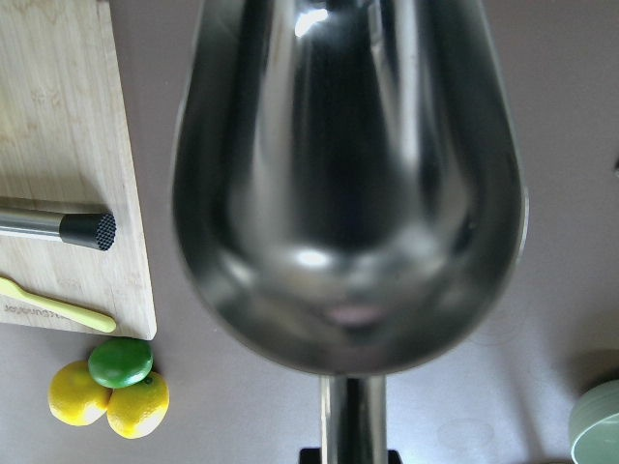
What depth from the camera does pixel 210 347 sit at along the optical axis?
0.495 meters

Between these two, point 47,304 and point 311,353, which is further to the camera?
point 47,304

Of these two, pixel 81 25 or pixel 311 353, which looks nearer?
pixel 311 353

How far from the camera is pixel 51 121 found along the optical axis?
34.2 centimetres

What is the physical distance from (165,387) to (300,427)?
0.579ft

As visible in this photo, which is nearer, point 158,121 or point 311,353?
point 311,353

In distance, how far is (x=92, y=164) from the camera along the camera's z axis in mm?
360

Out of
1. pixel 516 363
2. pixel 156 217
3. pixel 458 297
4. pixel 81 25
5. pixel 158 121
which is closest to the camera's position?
pixel 458 297

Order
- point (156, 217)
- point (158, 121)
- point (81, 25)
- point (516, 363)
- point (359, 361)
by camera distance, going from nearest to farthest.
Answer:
point (359, 361)
point (81, 25)
point (158, 121)
point (156, 217)
point (516, 363)

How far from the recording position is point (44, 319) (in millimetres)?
463

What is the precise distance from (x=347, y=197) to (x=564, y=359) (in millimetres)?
441

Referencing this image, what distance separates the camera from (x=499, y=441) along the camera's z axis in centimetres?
55.4

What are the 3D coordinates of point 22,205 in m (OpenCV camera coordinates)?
(-0.249, -0.022, 0.387)

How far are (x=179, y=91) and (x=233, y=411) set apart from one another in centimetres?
39.7

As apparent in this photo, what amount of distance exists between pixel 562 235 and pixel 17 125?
453mm

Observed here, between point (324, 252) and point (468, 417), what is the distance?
49.0 cm

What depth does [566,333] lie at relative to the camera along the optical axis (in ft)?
1.462

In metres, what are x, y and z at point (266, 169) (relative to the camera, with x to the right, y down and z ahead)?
(-0.014, -0.019, 0.140)

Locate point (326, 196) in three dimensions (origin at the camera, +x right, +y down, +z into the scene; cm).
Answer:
(0.5, -1.0, 13.6)

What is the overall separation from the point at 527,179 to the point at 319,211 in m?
0.283

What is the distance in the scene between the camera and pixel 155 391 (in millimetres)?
495

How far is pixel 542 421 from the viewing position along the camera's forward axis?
1.726 feet

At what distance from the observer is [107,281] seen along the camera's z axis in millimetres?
430
